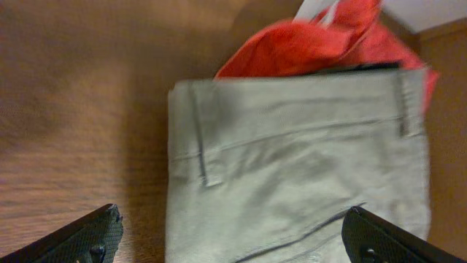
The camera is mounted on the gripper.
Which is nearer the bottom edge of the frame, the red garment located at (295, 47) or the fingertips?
The fingertips are closer to the bottom edge than the red garment located at (295, 47).
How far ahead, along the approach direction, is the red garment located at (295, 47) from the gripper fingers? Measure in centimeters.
Ignoring sideways offset, the red garment located at (295, 47) is ahead of the fingertips along the gripper's pointing direction by 15.7 centimeters.
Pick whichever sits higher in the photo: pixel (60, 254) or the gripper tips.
The gripper tips are higher in the photo.
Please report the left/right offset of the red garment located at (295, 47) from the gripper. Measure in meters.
Lining my fingers up with the red garment located at (295, 47) takes a sideways move of 0.058 meters to the right.
